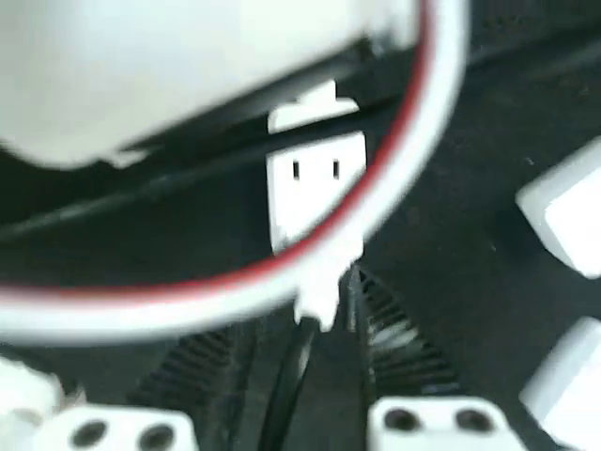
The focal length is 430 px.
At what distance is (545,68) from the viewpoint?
0.133 meters

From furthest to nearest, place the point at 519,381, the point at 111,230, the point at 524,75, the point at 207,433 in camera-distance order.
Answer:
the point at 519,381 > the point at 111,230 > the point at 524,75 > the point at 207,433

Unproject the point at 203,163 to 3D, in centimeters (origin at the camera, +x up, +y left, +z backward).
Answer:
(1.9, 3.1, -14.4)

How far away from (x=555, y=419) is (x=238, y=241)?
15.0 centimetres

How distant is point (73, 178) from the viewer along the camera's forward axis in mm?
146

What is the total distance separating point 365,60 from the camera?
131 millimetres

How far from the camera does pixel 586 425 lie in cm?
18.0

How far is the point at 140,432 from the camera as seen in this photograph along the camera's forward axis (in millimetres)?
71

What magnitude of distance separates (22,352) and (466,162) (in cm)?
18.9

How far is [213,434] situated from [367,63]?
0.357 ft

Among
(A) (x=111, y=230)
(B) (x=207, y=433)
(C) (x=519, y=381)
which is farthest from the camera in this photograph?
(C) (x=519, y=381)

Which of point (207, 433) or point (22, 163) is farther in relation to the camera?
point (22, 163)

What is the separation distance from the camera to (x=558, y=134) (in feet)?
0.468

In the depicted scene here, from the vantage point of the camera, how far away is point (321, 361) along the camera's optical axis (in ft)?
0.600

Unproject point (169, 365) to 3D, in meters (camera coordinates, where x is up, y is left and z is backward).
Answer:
(-0.031, 0.027, -0.091)

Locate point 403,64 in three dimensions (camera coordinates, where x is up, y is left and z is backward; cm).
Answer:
(4.8, -3.3, -13.2)

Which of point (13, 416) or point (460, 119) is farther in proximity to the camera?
point (13, 416)

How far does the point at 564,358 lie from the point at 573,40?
0.119 m

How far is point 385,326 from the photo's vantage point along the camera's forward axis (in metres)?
0.099

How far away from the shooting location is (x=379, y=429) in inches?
2.89

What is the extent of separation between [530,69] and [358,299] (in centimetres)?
9.1

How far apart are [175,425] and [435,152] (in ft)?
0.374

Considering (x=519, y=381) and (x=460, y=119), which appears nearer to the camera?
(x=460, y=119)
